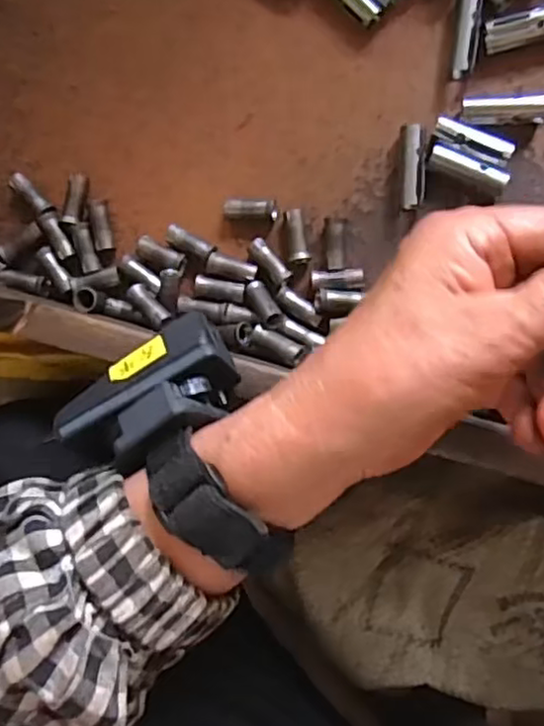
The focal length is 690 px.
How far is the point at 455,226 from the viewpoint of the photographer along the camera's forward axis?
22.9 cm

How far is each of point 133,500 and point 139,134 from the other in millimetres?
194

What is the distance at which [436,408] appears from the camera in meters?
0.215

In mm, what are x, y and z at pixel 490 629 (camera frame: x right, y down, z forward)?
(105, 128, 330)

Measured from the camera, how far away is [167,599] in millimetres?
238

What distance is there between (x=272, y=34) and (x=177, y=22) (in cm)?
4.8

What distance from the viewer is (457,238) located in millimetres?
227

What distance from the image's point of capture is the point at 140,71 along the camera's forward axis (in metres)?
0.343

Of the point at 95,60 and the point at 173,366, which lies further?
the point at 95,60

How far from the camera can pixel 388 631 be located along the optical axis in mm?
329

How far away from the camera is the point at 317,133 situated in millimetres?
334

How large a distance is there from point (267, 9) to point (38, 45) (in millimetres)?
118

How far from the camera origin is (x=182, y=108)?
0.344m

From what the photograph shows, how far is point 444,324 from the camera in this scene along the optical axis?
213mm

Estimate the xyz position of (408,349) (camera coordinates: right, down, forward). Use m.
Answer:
(0.042, -0.004, 0.213)

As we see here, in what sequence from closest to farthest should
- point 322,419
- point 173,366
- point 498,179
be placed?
point 322,419
point 173,366
point 498,179

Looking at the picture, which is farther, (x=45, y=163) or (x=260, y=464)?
(x=45, y=163)

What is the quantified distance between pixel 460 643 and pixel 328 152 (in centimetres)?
24.8

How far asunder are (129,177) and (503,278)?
202 mm

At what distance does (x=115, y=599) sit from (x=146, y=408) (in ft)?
0.219

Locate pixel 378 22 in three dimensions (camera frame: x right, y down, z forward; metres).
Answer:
(0.050, -0.160, 0.322)

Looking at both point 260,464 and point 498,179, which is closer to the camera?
point 260,464

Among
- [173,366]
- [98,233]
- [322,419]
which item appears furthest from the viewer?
[98,233]
